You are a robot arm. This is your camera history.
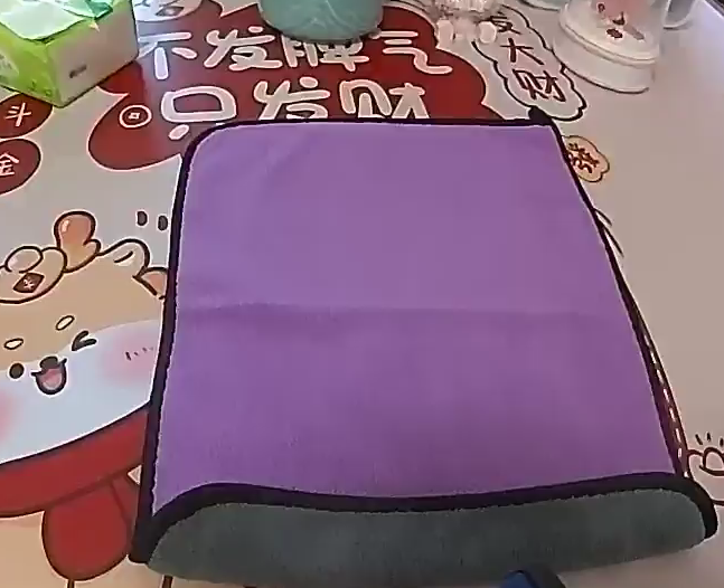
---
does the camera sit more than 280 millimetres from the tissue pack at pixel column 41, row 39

Yep.

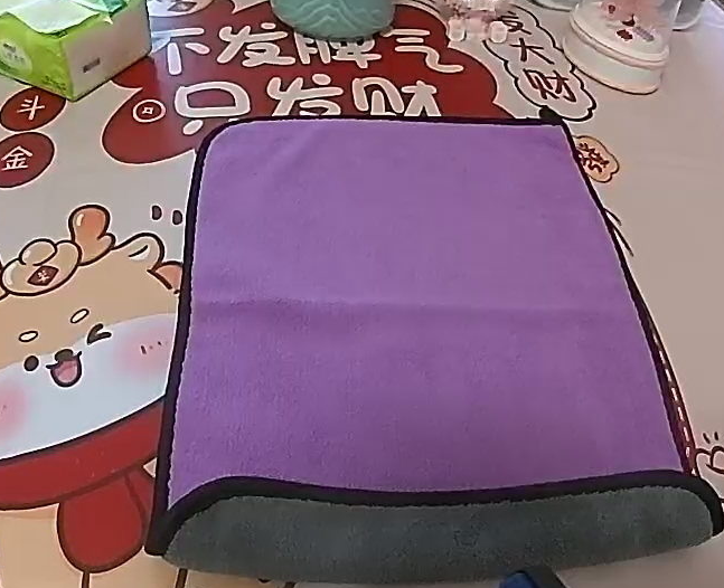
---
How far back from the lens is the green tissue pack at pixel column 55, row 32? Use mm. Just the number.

466

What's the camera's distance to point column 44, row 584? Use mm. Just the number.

275

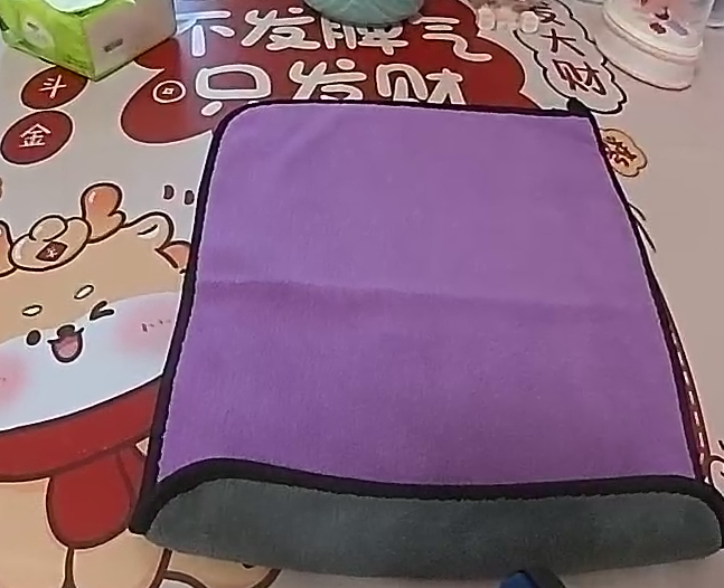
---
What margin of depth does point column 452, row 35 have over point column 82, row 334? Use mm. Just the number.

238

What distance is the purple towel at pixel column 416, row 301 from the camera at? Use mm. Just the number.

390

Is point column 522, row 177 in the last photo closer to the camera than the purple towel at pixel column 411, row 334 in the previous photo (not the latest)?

Nope.

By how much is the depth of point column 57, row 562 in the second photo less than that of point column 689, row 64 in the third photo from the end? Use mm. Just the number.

404

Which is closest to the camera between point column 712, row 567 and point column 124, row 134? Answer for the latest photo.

point column 712, row 567

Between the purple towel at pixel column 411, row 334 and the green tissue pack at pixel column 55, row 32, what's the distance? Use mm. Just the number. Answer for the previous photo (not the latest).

349

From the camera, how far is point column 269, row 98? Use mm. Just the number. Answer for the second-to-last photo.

530

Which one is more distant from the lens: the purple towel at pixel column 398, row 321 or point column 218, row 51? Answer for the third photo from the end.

point column 218, row 51

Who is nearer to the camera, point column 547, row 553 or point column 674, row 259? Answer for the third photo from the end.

point column 547, row 553

